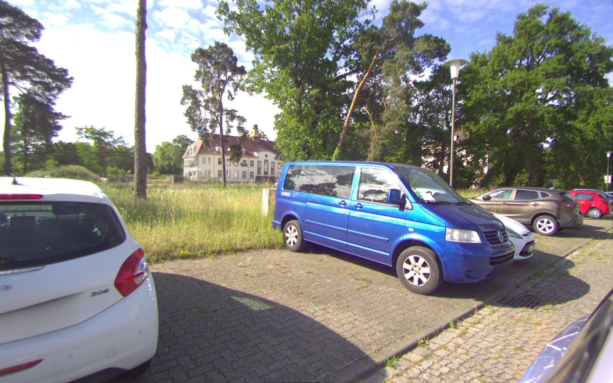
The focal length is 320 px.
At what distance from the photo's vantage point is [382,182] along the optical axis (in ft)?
21.5

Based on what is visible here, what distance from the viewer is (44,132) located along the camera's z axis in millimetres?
34893

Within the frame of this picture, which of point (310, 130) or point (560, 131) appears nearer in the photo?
point (310, 130)

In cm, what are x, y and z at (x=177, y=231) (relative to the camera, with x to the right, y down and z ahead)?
(-270, 92, 686)

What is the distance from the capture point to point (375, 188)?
608cm

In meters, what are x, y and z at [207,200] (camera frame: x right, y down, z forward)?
(-2.75, 0.35, 9.12)

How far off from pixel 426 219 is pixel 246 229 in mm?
4670

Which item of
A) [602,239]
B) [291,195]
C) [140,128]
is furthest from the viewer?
[140,128]

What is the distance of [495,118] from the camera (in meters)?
48.2

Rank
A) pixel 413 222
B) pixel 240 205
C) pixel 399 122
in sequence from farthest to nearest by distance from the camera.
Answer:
pixel 399 122 → pixel 240 205 → pixel 413 222

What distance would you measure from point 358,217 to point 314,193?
1259 millimetres

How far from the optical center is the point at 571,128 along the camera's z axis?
40.1m

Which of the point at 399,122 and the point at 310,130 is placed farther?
the point at 310,130

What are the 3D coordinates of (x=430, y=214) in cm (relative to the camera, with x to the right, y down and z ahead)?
(184, 37, 456)

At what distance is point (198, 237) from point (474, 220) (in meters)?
5.27

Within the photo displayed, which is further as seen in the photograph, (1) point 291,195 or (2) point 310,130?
(2) point 310,130

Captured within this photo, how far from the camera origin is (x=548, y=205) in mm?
10713

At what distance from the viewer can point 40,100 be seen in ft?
123

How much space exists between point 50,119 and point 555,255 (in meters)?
45.5

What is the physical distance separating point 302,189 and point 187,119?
4476cm

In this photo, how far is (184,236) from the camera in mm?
6515

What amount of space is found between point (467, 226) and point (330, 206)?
2409 mm

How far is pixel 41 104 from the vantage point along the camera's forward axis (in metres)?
35.7
